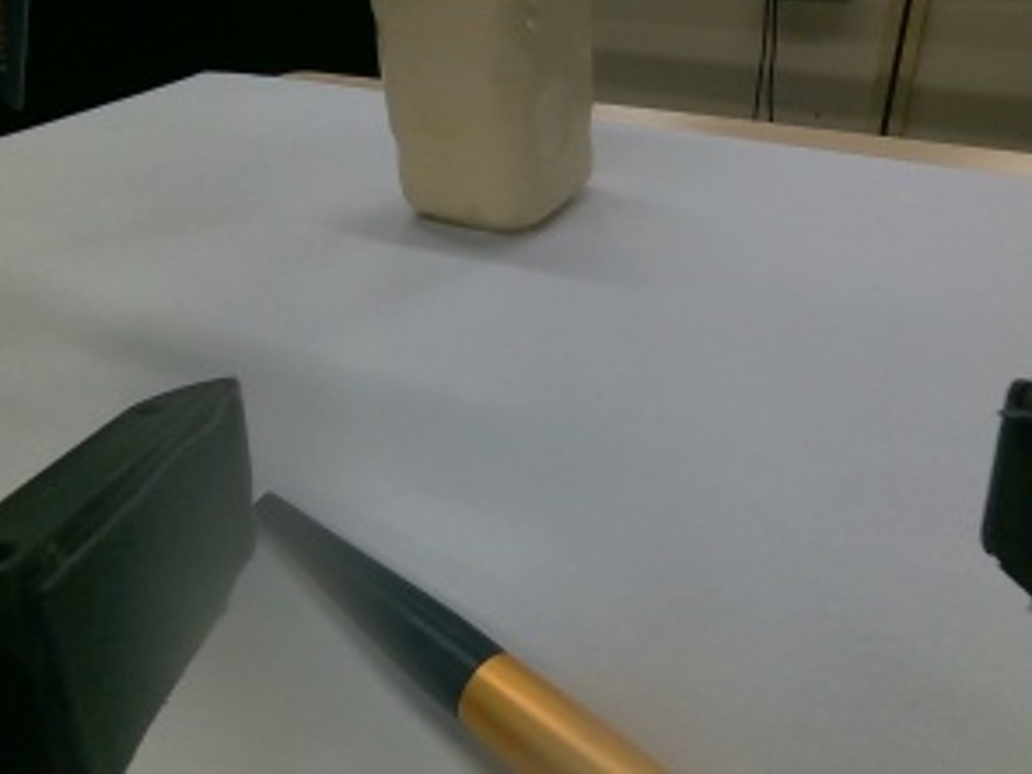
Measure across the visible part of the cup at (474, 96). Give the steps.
Actual size ~ 9.8 cm
Edge pixels: (386, 96), (592, 96)
Size in pixels = 592 - 386 = 206 px
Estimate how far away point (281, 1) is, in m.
1.239
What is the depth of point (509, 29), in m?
0.310
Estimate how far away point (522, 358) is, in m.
0.278
